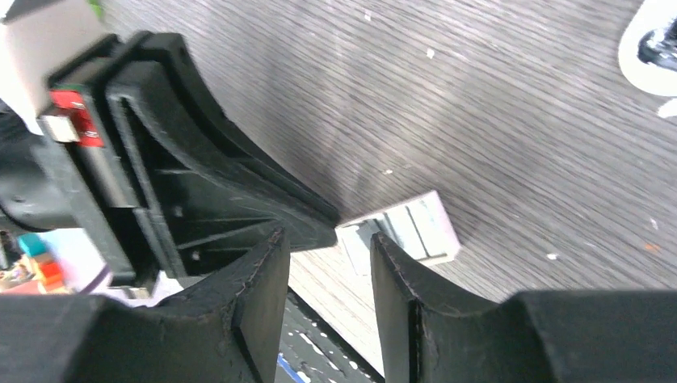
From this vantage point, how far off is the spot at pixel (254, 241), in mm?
176 mm

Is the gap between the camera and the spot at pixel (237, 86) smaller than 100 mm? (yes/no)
No

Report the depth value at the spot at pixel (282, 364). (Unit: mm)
273 mm

